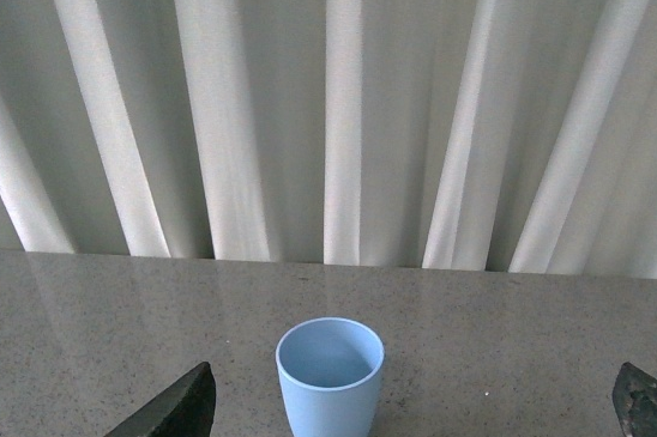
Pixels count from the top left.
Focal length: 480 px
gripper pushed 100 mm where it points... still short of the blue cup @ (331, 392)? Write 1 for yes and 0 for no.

1

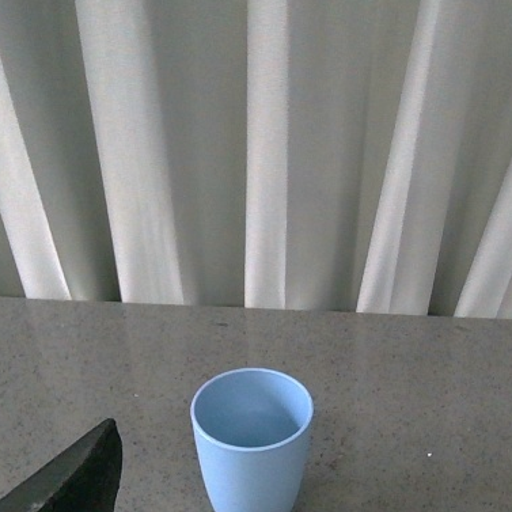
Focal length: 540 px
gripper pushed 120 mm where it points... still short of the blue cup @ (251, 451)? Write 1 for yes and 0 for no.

1

